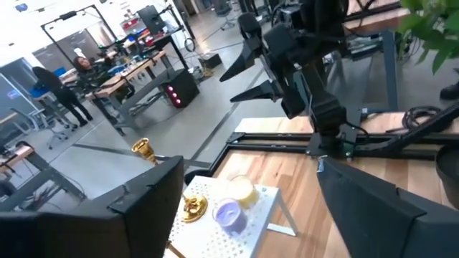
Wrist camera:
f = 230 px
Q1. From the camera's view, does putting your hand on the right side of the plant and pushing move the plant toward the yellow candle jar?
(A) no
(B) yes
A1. B

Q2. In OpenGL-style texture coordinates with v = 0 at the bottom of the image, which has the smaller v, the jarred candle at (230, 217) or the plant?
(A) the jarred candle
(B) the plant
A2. A

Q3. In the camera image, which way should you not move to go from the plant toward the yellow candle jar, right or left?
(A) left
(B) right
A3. B

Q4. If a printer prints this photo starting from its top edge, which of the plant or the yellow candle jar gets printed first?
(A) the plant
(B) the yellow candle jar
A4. A

